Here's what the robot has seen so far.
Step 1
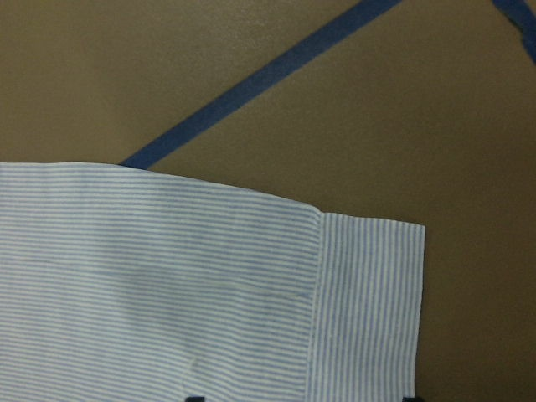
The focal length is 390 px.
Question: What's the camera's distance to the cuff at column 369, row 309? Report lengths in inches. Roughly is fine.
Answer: 7

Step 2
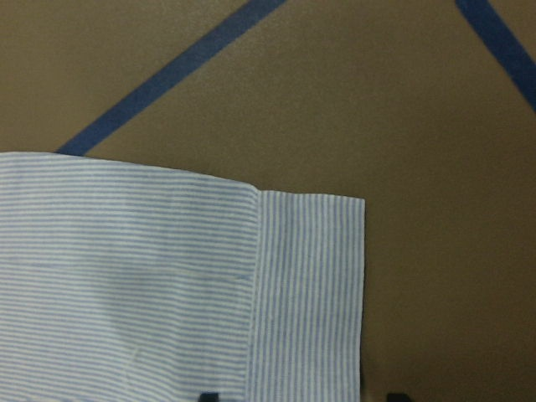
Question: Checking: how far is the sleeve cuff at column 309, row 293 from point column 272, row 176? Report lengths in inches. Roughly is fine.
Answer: 2

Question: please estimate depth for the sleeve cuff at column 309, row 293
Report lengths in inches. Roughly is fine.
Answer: 6

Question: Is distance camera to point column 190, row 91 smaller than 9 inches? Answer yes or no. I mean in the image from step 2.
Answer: yes

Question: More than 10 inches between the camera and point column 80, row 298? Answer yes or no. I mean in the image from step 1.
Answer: no

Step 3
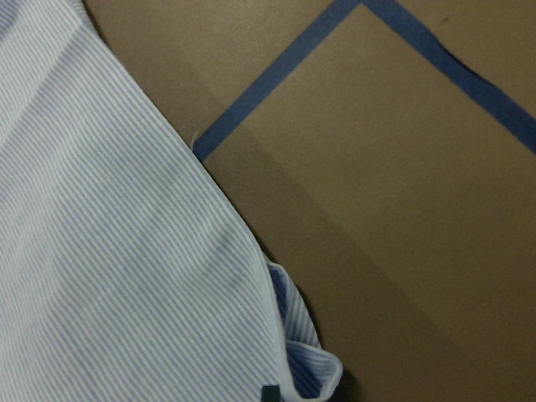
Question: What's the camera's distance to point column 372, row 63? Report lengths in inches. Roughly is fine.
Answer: 7

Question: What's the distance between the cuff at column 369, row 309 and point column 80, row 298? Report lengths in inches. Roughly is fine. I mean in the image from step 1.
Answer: 6

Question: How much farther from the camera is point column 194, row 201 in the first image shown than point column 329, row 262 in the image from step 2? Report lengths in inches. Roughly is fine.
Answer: 1

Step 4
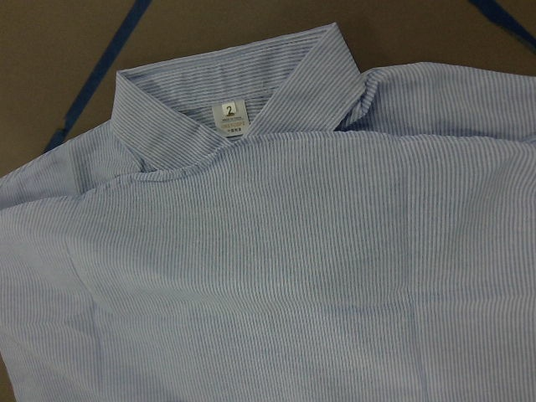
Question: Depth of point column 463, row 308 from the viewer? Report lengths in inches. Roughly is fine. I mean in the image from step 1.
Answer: 6

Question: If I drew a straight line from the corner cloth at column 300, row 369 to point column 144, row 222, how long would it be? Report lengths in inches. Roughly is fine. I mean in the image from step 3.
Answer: 4

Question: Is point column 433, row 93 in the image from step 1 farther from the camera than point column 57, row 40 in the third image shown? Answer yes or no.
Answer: no

